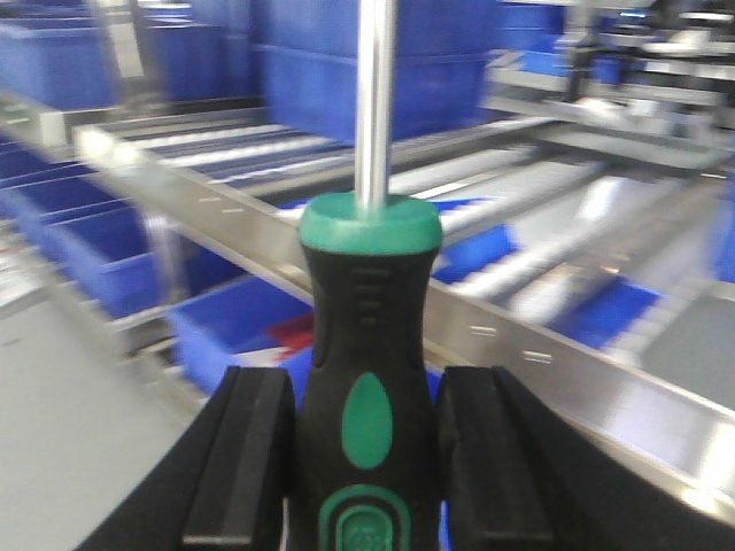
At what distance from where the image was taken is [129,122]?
4.141 ft

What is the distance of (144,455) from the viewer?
4.462 feet

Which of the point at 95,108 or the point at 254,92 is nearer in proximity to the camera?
the point at 95,108

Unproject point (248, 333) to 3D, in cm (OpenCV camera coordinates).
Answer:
(-31.1, 20.5, 149.3)

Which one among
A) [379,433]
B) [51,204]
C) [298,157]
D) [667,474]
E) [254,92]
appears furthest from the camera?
[51,204]

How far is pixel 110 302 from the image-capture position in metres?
1.55

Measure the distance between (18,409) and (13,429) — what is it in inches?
3.03

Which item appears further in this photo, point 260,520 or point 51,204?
point 51,204

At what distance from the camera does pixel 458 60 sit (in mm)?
1286

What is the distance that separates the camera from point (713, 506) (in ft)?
1.38

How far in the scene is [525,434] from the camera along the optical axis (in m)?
0.09

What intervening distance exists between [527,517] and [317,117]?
1258mm

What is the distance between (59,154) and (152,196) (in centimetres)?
32.4

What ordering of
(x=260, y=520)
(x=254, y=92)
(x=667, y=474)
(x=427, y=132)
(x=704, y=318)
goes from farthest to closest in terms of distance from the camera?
1. (x=254, y=92)
2. (x=427, y=132)
3. (x=704, y=318)
4. (x=667, y=474)
5. (x=260, y=520)

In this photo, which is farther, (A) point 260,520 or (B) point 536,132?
(B) point 536,132

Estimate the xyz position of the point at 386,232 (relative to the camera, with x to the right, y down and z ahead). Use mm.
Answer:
(4, -4, 102)

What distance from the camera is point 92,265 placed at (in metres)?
1.55

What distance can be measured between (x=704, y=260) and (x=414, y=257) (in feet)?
2.28

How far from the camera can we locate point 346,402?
10.4 centimetres

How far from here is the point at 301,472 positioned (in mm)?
104

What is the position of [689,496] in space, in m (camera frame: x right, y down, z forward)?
(0.241, 0.180, 0.426)

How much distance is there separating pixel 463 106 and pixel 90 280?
3.701 feet

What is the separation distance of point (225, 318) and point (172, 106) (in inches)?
20.72
